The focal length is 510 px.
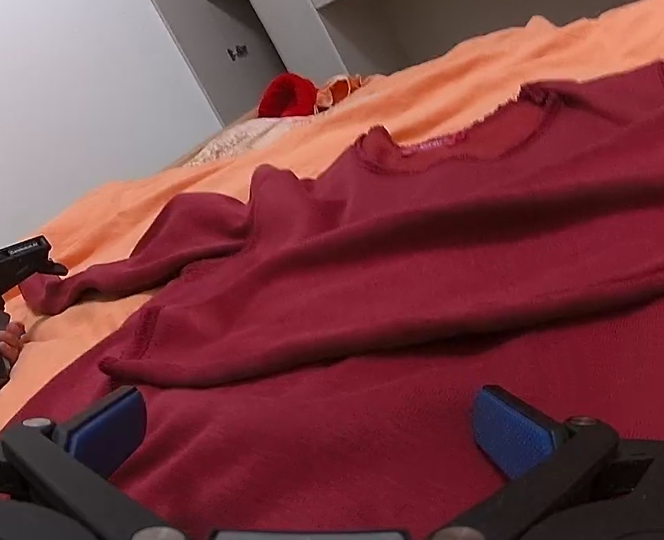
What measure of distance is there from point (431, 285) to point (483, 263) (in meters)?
0.028

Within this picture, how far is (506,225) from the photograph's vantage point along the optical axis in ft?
0.808

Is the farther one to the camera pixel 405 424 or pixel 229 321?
pixel 229 321

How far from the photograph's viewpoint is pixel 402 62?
90.49 inches

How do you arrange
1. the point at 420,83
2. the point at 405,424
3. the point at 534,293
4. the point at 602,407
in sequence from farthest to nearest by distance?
the point at 420,83 > the point at 534,293 > the point at 405,424 > the point at 602,407

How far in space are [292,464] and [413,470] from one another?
42 millimetres

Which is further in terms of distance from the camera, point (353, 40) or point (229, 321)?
point (353, 40)

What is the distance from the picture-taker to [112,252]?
0.670 meters

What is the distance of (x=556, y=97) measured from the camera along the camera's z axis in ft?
1.169

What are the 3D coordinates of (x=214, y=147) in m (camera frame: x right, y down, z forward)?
(-0.282, -0.296, 1.178)

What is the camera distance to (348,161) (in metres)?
0.443

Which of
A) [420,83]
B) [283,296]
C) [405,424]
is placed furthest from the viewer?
[420,83]

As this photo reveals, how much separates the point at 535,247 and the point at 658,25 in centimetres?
36.1

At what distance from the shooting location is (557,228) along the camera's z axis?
0.762ft

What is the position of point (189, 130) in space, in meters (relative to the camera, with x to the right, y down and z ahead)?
(-0.621, -0.614, 2.123)

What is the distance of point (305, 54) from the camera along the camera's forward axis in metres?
2.057

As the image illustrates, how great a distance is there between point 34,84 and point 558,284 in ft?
6.519

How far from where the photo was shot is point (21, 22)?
153.8 centimetres

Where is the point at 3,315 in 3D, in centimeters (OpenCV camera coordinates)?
(-35.8, 5.0, 47.3)

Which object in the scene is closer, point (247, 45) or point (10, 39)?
point (10, 39)

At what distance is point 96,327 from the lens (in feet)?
1.362

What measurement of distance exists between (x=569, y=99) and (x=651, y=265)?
220 millimetres

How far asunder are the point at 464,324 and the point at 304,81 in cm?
137.1
